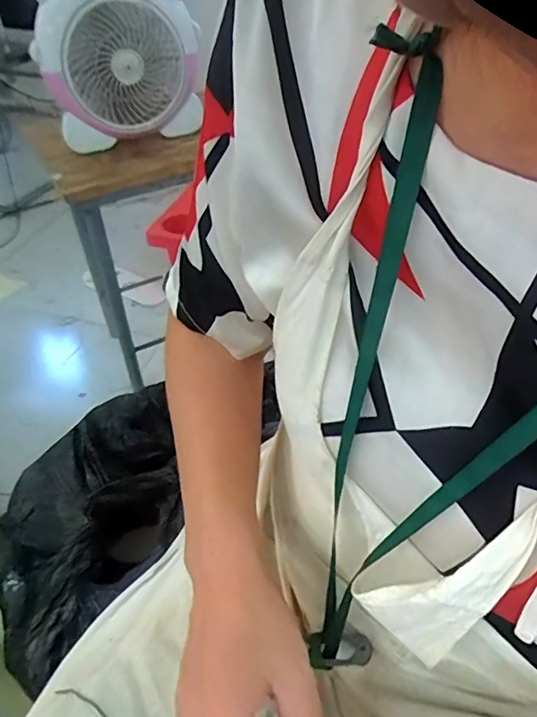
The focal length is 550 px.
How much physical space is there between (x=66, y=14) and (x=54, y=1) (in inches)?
0.88

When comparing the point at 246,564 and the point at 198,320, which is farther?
the point at 198,320

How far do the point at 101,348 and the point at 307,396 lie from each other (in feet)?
3.835

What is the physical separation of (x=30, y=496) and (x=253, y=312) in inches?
25.51

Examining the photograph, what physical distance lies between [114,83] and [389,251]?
2.605 ft

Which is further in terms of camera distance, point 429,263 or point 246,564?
point 246,564

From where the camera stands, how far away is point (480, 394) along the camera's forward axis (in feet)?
0.788

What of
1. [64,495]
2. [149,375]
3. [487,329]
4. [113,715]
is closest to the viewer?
[487,329]

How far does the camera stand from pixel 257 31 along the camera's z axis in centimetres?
23.6

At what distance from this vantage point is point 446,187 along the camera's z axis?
198 mm

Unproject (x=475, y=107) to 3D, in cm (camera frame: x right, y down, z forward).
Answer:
(7.0, -8.6, 18.4)

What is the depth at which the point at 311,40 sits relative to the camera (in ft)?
0.752

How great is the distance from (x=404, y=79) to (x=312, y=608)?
35.7 centimetres

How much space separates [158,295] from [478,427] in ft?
4.060

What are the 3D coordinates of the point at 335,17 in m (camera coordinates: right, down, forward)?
(0.027, -0.139, 0.219)

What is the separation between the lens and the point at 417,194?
20.9 cm

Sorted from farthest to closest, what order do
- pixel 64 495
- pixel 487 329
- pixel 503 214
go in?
pixel 64 495 > pixel 487 329 > pixel 503 214

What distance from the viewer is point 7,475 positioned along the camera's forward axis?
3.519 ft

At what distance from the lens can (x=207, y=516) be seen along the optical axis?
0.350 meters

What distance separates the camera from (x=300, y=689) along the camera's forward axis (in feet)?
1.004

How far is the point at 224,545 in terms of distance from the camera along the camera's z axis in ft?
1.098

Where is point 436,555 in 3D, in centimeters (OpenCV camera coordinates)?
(8.7, 10.2, 28.6)

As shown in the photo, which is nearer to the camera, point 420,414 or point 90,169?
point 420,414
